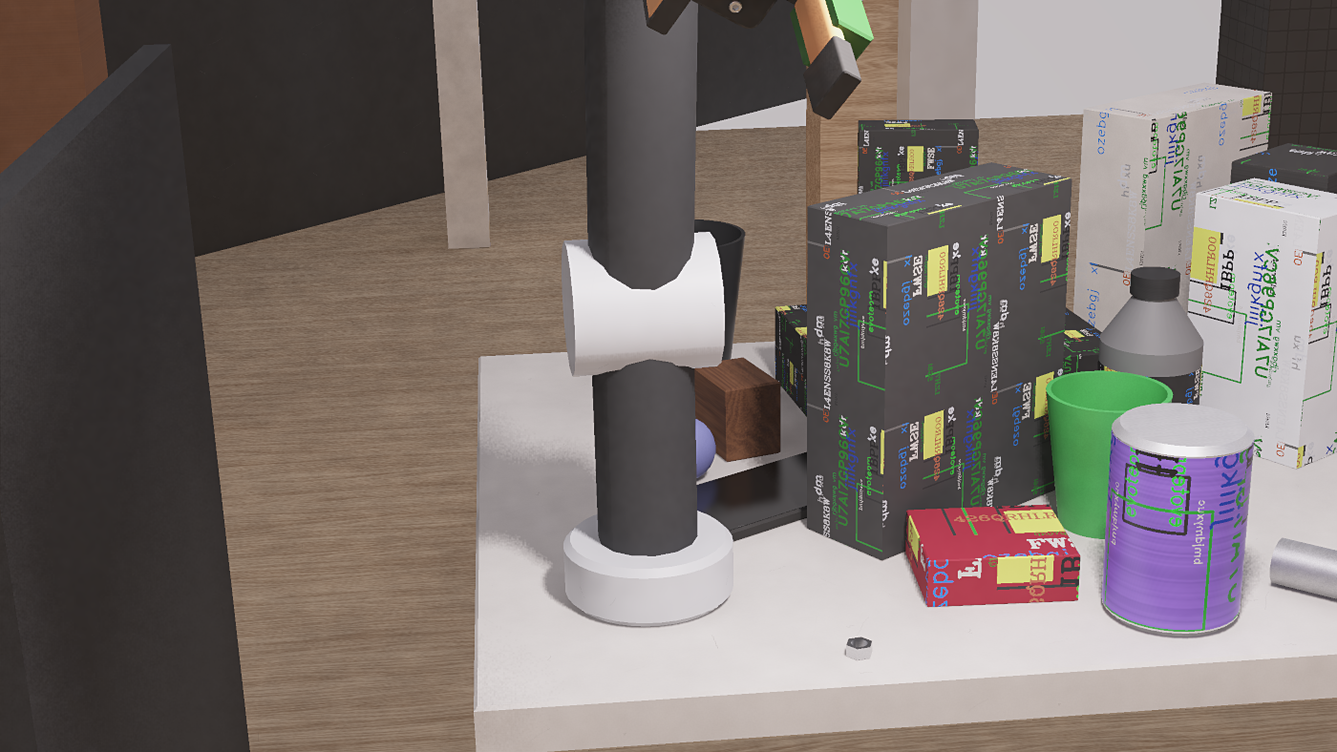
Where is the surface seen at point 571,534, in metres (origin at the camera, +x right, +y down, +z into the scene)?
(-0.055, 0.091, 1.056)

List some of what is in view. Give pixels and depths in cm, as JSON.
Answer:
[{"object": "block", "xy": [739, 408], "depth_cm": 123.8}, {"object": "box", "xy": [1269, 313], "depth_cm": 120.2}]

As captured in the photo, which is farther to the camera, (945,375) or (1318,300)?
(1318,300)

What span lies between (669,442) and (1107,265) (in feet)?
1.68

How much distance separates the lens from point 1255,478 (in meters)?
1.20

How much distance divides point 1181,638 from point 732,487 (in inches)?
12.29

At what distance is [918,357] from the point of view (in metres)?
1.07

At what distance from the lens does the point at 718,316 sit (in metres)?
0.98

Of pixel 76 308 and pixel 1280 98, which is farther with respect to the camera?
pixel 1280 98

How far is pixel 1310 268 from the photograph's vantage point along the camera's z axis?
1.17 m

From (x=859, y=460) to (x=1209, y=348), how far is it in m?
0.30

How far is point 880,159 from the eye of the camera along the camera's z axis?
1.40 m

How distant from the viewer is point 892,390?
1.06 meters

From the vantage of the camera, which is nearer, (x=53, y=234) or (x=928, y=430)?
(x=53, y=234)

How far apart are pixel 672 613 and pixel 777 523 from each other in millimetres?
146

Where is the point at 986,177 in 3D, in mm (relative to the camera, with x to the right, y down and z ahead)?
(194, -121, 1128)

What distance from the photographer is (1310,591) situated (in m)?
1.03

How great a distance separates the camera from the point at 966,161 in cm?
139.9
